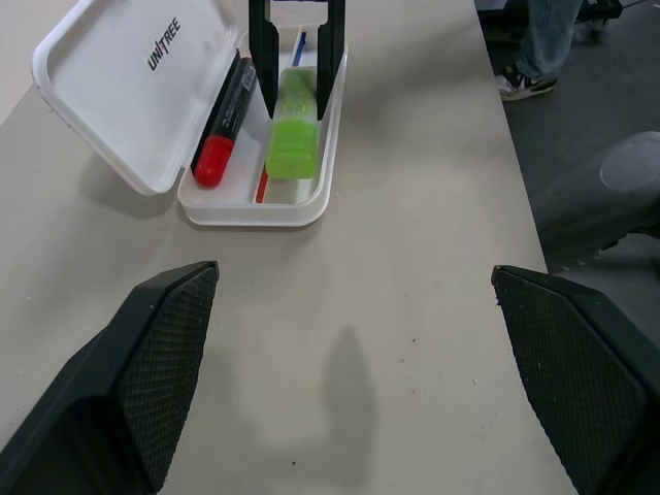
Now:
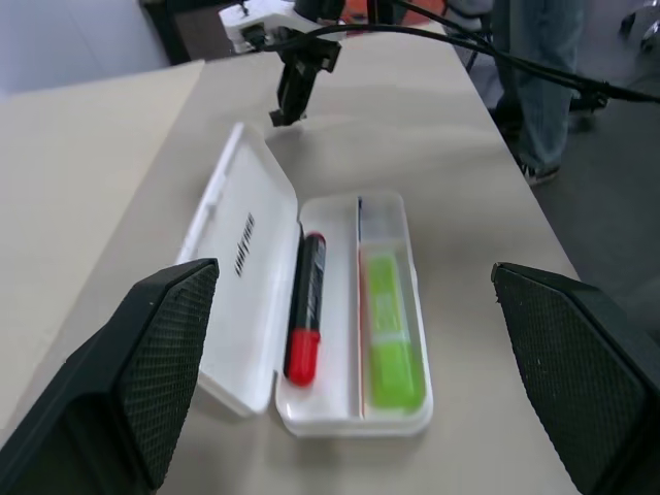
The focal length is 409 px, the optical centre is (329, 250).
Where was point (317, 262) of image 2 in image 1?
[244, 82]
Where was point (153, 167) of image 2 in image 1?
out of view
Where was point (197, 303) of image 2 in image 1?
on the gripper
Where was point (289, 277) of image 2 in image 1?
[213, 92]
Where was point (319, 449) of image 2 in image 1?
[217, 240]
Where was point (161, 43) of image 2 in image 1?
out of view
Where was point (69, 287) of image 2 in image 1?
out of view
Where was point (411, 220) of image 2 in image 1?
[352, 57]
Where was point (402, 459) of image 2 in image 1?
[290, 249]
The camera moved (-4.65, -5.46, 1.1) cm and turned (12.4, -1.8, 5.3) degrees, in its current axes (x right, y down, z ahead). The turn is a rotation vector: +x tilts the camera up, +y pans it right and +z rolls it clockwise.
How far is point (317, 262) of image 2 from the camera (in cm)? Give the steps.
In image 1: (244, 82)
Lens distortion: small
With the camera's turn undone = (244, 82) rotated by (-12.4, 1.8, -5.3) degrees = (252, 186)
Parallax in y = 186 - 262 = -76 px
Pixels from centre = 186 - 250 = -64 px
Depth = (focal length * move down - pixels from centre * move ahead) / parallax = (409 * (-5.46) - (-64) * 1.1) / (-76) = (-2233.14 - (-70.4)) / (-76) = -2162.74 / (-76) = 28.5 cm
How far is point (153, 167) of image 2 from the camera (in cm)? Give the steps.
In image 1: out of view, so can't triangulate
Depth: about 47.7 cm
